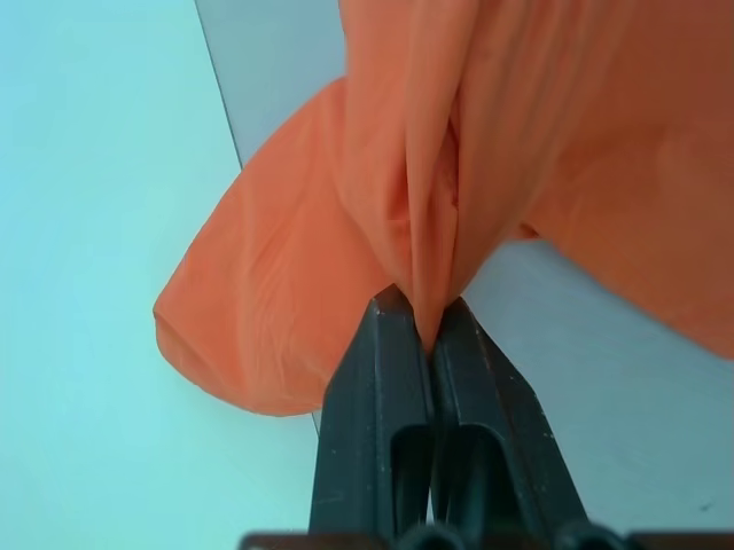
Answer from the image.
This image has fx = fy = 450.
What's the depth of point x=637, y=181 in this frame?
~189mm.
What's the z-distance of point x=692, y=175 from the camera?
~183mm.
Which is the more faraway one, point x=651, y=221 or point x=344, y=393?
Point x=651, y=221.
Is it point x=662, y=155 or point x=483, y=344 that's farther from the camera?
Point x=662, y=155.
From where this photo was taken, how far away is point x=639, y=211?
~190mm.
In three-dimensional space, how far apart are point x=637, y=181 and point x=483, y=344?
~160mm.
